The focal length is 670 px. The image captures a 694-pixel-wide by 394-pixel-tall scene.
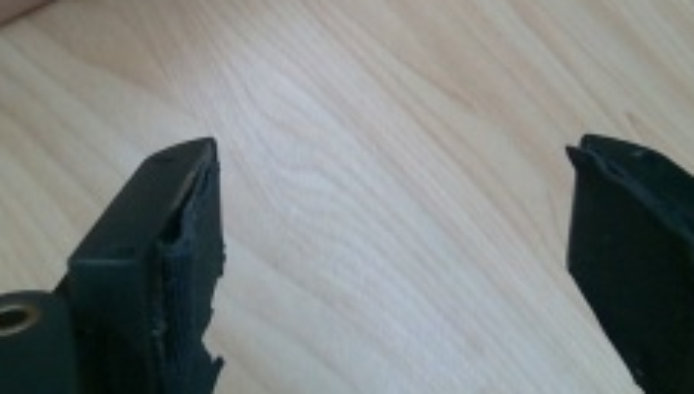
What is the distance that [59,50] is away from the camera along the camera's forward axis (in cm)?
23.3

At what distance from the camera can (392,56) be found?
0.883 ft

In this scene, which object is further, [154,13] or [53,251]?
[154,13]

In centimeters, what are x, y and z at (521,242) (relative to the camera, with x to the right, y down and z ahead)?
(6.5, 1.7, 24.9)

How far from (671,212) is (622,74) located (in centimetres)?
24.4

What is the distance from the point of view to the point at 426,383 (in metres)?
0.220

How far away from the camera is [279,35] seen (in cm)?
25.9

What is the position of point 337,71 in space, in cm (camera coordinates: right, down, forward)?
(-0.4, -5.0, 25.9)

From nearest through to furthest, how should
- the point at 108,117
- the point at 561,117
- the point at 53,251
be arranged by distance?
the point at 53,251 < the point at 108,117 < the point at 561,117

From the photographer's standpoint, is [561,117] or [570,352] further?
[561,117]

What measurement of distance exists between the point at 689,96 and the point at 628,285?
25.6cm

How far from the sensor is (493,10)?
294 mm

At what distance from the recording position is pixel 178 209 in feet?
0.265

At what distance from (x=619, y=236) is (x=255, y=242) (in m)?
0.152

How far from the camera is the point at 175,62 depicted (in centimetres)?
24.2

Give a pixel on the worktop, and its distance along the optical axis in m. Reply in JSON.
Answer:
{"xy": [383, 47], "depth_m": 0.270}

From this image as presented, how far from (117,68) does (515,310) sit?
165mm

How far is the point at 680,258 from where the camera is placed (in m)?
0.074
